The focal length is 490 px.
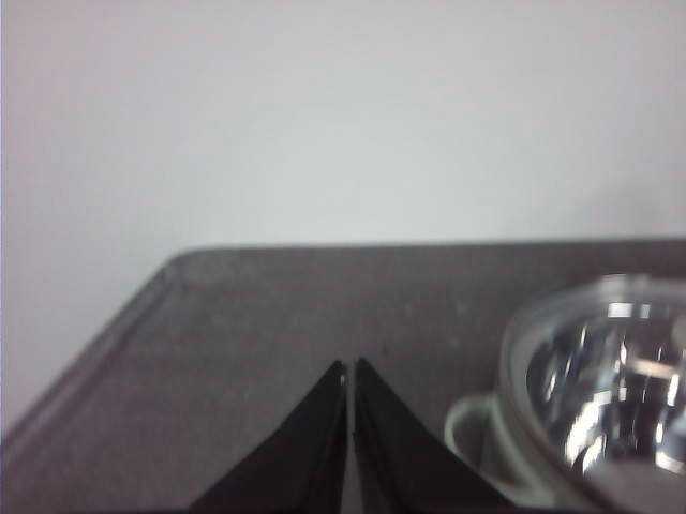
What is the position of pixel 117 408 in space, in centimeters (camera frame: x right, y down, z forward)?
(-23.8, 15.2, 48.7)

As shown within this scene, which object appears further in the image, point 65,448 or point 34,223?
point 34,223

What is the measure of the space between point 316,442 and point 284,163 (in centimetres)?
69.7

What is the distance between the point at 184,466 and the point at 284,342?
18.5cm

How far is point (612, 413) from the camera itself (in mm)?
371

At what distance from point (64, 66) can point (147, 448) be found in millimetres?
566

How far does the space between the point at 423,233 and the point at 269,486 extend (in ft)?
2.412

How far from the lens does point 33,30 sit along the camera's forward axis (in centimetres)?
68.2

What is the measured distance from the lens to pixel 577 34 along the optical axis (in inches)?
25.68

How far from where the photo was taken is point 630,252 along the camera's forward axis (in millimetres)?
736

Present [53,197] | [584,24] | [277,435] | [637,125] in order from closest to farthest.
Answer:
[277,435], [584,24], [637,125], [53,197]

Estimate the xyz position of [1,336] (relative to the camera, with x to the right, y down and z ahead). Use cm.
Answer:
(-64.0, 14.5, 87.9)

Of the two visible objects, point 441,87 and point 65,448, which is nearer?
point 65,448

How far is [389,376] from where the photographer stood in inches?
20.03

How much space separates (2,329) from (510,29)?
38.29 inches

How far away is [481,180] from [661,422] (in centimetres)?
45.1

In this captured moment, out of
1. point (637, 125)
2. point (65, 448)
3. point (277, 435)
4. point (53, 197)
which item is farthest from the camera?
point (53, 197)

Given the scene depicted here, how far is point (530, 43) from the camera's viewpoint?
66.0 centimetres

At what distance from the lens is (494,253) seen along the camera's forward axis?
0.758 metres

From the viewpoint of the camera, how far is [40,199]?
2.581 ft

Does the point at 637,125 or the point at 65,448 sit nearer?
the point at 65,448

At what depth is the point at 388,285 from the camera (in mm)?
683

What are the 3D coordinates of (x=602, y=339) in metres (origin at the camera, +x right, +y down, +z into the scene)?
(0.185, 0.063, 0.368)
